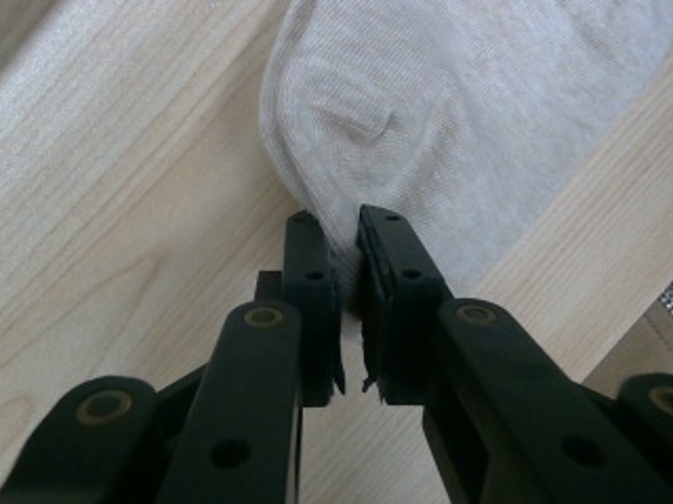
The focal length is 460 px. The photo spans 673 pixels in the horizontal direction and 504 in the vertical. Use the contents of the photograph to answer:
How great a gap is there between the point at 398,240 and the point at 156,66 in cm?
6.7

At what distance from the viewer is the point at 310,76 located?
0.306 feet

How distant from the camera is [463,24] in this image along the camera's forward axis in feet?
0.331

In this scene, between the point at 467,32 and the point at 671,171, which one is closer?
the point at 467,32

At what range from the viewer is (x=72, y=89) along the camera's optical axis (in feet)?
0.321

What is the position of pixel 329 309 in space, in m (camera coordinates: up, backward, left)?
(-0.010, -0.082, 0.001)

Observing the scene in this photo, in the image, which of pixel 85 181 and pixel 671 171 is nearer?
pixel 85 181

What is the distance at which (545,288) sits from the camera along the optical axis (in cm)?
14.0

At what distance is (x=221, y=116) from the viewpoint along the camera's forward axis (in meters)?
0.107

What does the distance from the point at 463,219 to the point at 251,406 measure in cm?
7.4

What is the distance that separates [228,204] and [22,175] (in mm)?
47

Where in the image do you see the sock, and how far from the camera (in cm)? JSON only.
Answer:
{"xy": [463, 116], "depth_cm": 10.4}

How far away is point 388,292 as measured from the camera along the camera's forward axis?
3.26 inches

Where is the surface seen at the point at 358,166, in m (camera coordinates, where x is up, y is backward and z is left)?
(0.019, -0.101, -0.005)

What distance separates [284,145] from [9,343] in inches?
3.22

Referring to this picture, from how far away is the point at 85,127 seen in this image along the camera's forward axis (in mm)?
100

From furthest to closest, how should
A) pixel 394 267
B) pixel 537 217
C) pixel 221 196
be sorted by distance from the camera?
pixel 537 217
pixel 221 196
pixel 394 267

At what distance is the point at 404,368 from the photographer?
8.4 cm
